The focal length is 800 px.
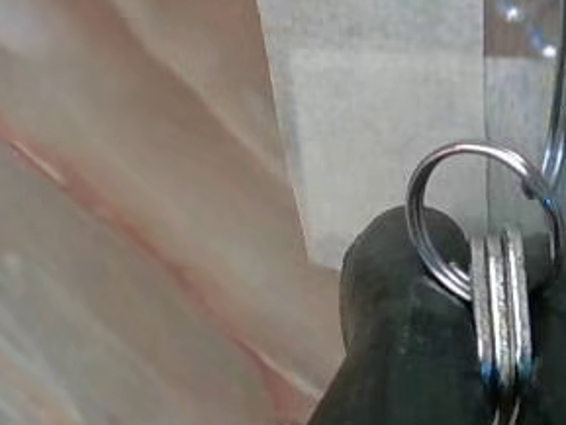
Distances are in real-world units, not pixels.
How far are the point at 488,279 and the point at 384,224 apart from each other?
2.5cm

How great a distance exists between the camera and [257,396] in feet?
0.59

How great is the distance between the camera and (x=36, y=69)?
15.3cm

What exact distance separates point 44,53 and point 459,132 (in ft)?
0.27

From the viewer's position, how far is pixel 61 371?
0.23 m

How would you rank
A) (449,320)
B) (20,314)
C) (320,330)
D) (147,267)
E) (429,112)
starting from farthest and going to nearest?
(20,314) > (147,267) > (320,330) > (429,112) > (449,320)

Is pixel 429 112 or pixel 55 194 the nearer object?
pixel 429 112

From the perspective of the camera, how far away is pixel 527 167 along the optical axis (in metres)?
0.10

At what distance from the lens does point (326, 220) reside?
13.0cm

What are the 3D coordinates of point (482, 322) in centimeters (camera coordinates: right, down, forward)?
(2.2, 1.2, 8.4)

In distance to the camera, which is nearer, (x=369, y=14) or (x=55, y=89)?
(x=369, y=14)

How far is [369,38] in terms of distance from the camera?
0.10 m

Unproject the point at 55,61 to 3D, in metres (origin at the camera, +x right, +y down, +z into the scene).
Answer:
(-0.039, -0.026, 0.148)

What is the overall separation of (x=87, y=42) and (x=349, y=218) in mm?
53

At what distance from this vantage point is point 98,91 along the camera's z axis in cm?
14.6

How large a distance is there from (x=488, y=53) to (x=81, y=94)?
0.269 ft

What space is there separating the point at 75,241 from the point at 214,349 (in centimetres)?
3.9

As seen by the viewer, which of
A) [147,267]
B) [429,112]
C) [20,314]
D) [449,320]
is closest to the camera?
[449,320]

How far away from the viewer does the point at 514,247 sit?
93 mm

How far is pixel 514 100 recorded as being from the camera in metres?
0.10

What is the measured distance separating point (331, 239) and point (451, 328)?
0.05 metres

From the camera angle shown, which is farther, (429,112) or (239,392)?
(239,392)

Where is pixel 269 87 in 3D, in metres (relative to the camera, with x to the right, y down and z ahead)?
(-0.002, -0.019, 0.120)
